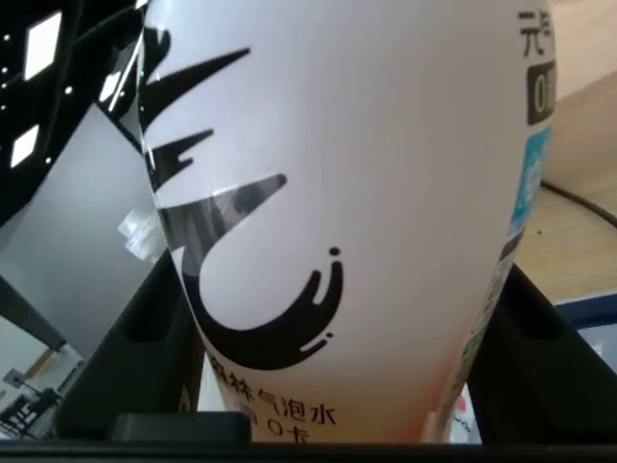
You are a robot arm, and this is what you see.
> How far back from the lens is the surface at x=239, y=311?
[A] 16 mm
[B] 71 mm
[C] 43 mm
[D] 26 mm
B
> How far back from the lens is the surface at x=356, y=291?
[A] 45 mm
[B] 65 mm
B
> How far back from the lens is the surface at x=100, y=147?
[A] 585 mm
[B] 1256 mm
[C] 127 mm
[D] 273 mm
A
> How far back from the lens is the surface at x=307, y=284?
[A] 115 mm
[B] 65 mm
B
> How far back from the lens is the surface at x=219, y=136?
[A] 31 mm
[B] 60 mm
B
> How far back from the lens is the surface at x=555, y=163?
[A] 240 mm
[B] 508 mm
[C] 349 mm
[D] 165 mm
C
